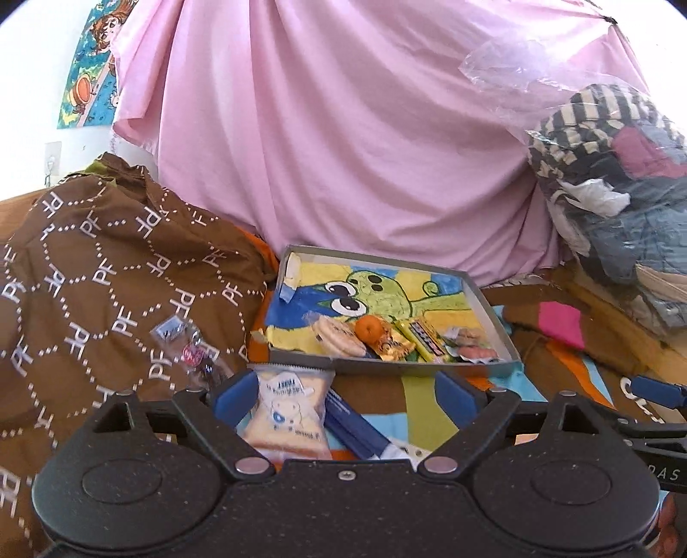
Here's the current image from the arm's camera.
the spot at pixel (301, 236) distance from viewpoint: 555 millimetres
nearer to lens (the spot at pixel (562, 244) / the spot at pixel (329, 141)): The spot at pixel (329, 141)
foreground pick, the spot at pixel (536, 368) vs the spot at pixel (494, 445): The spot at pixel (494, 445)
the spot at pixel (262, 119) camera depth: 477 millimetres
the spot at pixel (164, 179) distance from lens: 453 millimetres
